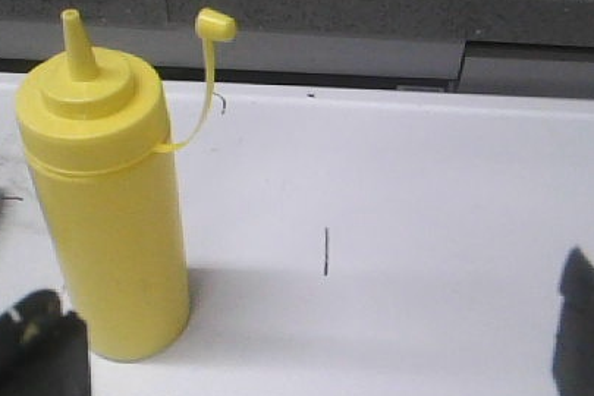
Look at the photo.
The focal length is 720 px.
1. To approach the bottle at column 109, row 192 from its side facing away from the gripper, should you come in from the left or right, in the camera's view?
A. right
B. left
B
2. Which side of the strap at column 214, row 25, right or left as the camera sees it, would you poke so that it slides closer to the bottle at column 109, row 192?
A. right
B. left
A
